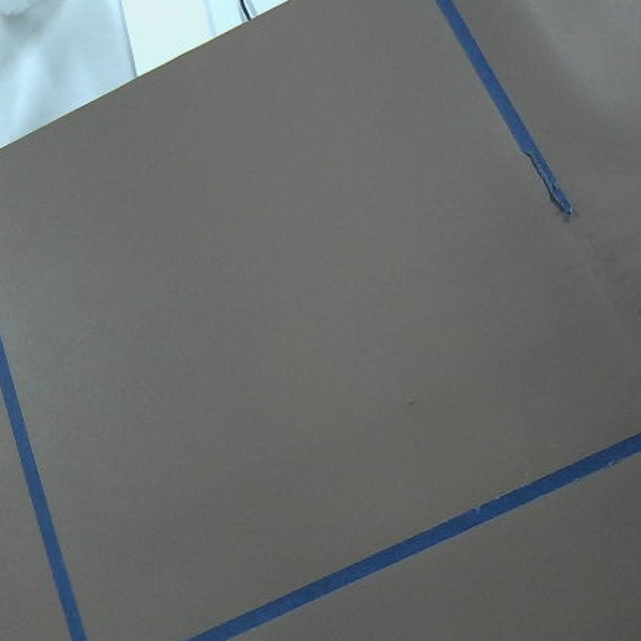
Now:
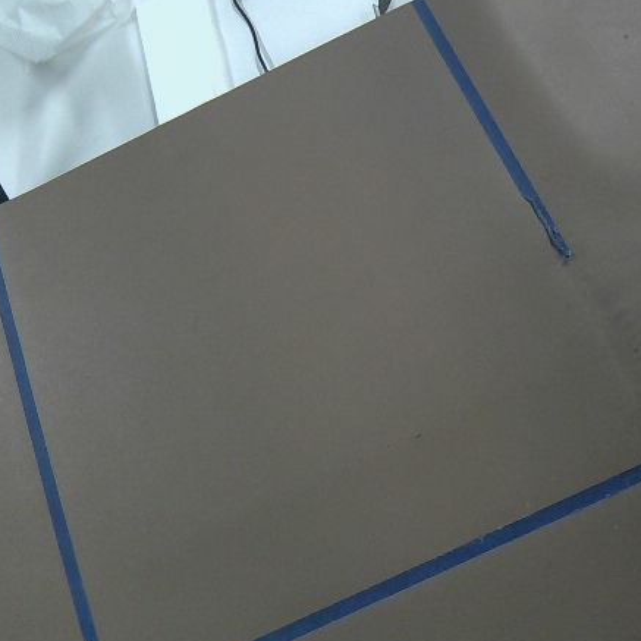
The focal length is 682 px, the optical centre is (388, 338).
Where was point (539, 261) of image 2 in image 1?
[538, 219]
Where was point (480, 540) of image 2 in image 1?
[476, 510]
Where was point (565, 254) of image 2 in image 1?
[566, 211]
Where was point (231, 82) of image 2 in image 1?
[213, 32]
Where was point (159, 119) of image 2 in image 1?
[137, 71]
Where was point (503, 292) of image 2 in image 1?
[501, 252]
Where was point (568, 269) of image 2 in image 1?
[569, 226]
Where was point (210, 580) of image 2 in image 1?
[195, 553]
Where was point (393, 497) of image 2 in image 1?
[386, 467]
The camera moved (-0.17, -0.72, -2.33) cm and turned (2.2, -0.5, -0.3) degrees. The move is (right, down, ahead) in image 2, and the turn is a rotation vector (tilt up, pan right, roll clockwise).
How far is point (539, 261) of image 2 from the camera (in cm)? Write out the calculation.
Match in image 1: (538, 219)
Lens distortion: small
Without the rotation = (538, 219) rotated by (-2.2, 0.5, 0.3) degrees = (544, 246)
Shift in y = 246 - 261 = -15 px
Pixels from centre = 246 - 338 = -92 px
Depth = (focal length * move down - pixels from centre * move ahead) / shift = (682 * (-0.72) - (-92) * (-2.33)) / (-15) = (-491.04 - 214.36) / (-15) = -705.4 / (-15) = 47.0 cm
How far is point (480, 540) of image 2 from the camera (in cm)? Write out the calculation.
Match in image 1: (476, 510)
Lens distortion: small
Without the rotation = (476, 510) rotated by (-2.2, 0.5, 0.3) degrees = (482, 539)
Shift in x = 482 - 480 = 2 px, too small to triangulate
Depth by eye ~ 43.5 cm
